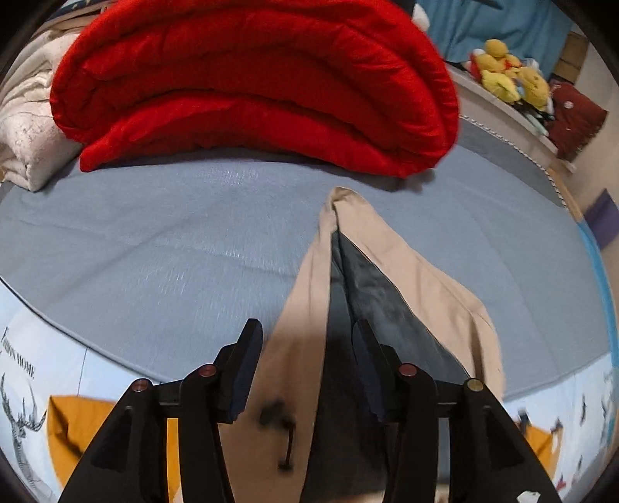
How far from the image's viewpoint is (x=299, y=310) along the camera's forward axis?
173mm

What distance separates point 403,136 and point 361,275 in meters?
0.179

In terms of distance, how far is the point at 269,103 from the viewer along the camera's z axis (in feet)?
0.778

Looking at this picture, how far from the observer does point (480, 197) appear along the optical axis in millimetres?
337

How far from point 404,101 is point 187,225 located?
27.2 cm

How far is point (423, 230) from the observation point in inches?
10.62

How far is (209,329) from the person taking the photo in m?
0.181

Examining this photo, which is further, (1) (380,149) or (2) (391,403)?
(1) (380,149)

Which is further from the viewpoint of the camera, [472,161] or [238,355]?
[472,161]

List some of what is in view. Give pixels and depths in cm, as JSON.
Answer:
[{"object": "red quilt", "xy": [252, 85], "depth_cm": 21.7}]

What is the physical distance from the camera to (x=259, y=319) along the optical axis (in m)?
0.193

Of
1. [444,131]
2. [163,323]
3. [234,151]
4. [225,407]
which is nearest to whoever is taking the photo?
[225,407]

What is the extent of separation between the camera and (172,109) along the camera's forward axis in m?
0.222

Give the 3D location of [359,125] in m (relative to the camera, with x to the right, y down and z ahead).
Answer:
(0.061, -0.165, 0.250)

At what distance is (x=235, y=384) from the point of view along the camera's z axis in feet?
0.246

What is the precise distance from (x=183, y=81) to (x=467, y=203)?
452mm

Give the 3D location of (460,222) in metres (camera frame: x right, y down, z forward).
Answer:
(0.220, -0.058, 0.292)

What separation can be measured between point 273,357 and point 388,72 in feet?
0.916
